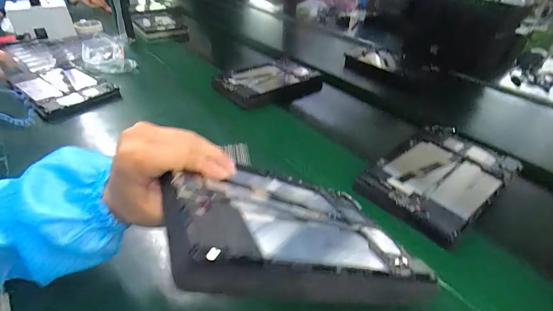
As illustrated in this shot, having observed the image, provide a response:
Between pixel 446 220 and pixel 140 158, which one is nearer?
pixel 140 158

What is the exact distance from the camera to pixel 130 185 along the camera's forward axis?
0.223m

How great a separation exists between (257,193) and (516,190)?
1.470 feet

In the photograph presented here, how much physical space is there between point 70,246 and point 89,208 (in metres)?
0.035

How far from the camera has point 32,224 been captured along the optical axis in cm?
23.4

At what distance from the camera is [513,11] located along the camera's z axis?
2.593 feet

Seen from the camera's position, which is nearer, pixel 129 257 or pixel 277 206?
pixel 277 206

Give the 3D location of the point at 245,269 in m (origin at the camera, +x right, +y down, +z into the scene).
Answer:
(-0.017, 0.063, 0.167)

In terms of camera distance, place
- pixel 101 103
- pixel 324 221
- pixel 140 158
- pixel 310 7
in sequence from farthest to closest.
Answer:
pixel 310 7 → pixel 101 103 → pixel 324 221 → pixel 140 158

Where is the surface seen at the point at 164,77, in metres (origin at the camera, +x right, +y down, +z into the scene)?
(-0.315, -0.218, 0.842)

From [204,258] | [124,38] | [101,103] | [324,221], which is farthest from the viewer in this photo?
[124,38]

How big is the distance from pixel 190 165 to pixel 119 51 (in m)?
0.758

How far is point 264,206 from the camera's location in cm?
26.4

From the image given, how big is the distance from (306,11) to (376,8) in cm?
33.3

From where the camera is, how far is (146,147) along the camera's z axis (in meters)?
0.223

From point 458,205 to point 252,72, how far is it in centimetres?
58.3

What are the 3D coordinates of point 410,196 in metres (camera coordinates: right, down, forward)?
(0.190, 0.058, 0.423)

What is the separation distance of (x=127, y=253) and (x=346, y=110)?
59.5 cm

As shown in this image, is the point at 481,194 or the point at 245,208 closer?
the point at 245,208

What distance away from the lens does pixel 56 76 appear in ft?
2.472

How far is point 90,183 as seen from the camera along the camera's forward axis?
257 mm

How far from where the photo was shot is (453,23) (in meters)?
0.905

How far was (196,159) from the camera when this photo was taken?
0.236m
